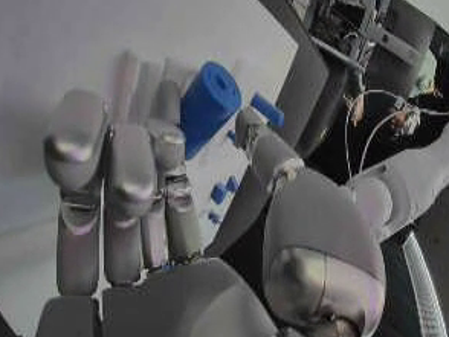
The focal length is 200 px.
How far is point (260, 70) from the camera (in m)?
0.24
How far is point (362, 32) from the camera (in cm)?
91.1
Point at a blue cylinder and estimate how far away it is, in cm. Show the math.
Position in the image: (209, 104)
Opposite edges: (185, 93), (221, 127)
Apparent size = √((221 - 185)² + (127 - 93)²) = 50 px
Physical size ≈ 3.2 cm
Distance from the camera = focal length · physical size / apparent size = 200 · 3.2 / 50 = 12.8 cm
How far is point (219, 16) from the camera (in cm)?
15.2
